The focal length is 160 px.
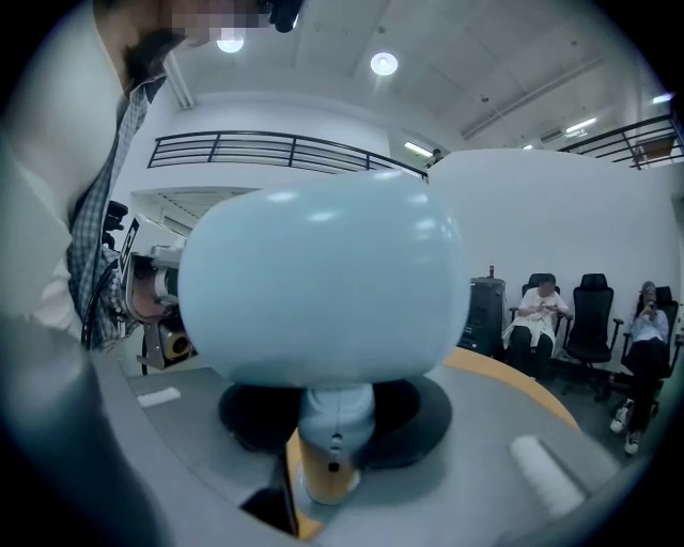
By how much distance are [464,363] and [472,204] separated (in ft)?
8.700

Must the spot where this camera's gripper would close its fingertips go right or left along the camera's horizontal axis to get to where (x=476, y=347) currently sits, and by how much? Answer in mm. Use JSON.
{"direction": "right", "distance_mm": 1494}

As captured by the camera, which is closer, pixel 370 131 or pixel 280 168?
pixel 280 168

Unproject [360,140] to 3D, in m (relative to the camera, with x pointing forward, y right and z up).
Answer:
(2.713, 0.374, 2.581)

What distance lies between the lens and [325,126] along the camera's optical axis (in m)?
2.487

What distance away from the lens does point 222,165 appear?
1850 millimetres

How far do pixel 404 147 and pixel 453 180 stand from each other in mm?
2534

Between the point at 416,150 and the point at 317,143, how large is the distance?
10.770 ft

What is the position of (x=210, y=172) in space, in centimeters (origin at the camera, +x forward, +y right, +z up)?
(179.4, -197.3, 145.2)

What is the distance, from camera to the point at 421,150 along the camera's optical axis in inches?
149.64

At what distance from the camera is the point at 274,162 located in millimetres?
2194

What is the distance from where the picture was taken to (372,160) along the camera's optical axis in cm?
272.6

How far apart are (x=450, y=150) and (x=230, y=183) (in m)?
5.062

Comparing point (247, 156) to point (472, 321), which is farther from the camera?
point (247, 156)

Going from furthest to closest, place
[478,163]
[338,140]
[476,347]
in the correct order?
[338,140], [478,163], [476,347]

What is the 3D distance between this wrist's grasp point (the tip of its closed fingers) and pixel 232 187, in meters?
2.742

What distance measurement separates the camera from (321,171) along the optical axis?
94.57 inches

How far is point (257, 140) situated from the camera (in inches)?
80.98

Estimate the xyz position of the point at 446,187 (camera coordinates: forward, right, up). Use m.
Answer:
(2.505, 1.934, 1.525)

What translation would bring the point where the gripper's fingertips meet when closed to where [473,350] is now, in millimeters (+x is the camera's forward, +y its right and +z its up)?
(1282, 1477, -856)

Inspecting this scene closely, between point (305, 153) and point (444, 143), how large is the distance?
142.87 inches

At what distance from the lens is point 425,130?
2962mm

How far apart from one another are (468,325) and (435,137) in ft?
14.308

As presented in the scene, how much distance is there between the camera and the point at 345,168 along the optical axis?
2563 mm

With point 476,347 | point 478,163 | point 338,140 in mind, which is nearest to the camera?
point 476,347

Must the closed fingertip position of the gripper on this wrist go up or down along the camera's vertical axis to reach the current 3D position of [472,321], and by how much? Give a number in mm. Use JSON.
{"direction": "down", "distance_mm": 536}

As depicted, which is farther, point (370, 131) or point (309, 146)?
point (370, 131)
